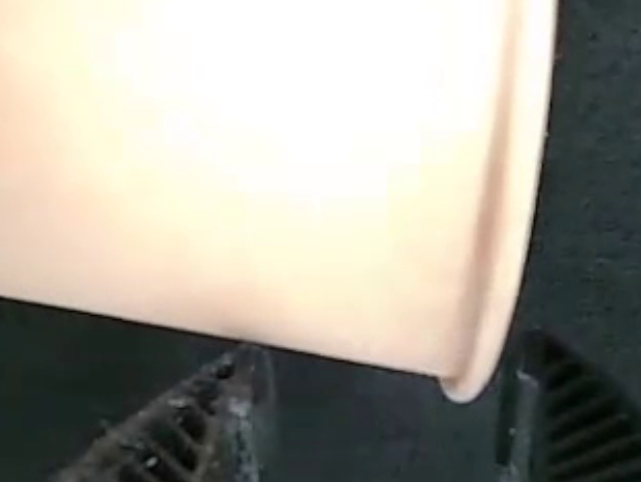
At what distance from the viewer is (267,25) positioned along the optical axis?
10.7 centimetres

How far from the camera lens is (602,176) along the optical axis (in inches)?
6.94

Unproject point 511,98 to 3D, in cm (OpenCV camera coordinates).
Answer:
(2.2, -1.6, 10.6)

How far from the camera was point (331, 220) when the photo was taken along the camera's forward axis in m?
0.11

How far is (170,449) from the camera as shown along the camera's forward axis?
0.11 m

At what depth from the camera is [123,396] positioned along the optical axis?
0.614ft

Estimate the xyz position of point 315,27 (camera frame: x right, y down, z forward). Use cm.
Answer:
(-0.1, -2.4, 10.7)

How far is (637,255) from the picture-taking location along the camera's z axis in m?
0.18

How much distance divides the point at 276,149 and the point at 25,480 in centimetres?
11.7

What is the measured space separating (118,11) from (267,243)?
0.03 meters

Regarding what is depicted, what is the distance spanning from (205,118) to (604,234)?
10.0cm

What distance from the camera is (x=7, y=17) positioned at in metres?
0.11

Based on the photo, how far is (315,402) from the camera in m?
0.19

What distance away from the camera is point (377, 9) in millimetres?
106

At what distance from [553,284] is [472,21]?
92 mm

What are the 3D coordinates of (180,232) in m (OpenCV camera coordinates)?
(-0.018, -0.001, 0.118)

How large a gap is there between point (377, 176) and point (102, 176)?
0.03m

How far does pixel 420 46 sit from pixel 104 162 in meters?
0.04
